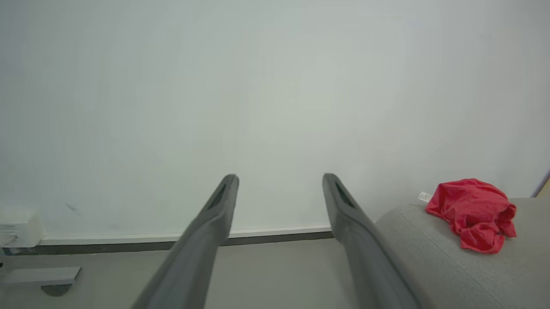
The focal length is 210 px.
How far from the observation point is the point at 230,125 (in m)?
0.60

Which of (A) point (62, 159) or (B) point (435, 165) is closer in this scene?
(A) point (62, 159)

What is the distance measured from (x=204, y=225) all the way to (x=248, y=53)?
549 millimetres

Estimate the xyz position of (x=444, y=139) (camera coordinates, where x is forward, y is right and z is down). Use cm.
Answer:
(82.2, 68.4, -10.0)

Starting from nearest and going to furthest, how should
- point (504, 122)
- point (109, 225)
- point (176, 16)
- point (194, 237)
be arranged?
point (194, 237)
point (176, 16)
point (109, 225)
point (504, 122)

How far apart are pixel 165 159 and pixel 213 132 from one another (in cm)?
15.8

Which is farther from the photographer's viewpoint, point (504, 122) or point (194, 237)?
point (504, 122)

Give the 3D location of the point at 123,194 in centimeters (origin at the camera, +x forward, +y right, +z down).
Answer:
(61.0, -45.1, 9.0)

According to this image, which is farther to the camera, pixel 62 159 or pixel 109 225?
pixel 109 225

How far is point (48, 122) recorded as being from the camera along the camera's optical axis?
486mm

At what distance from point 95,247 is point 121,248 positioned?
2.97 inches

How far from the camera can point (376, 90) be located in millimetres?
660

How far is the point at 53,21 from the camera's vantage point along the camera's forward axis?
0.41 meters

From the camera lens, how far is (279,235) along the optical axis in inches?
32.81

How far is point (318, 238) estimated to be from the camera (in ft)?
2.95

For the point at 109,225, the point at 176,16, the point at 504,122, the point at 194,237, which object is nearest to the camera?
the point at 194,237

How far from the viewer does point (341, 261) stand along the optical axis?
0.81 meters

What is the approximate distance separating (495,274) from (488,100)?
28.99 inches

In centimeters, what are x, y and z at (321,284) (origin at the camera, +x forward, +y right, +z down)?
(71.3, 15.9, 41.5)

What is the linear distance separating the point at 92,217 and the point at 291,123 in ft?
2.21

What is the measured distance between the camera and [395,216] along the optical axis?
0.59m

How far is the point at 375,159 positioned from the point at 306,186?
28.3cm

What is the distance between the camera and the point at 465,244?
1.473ft
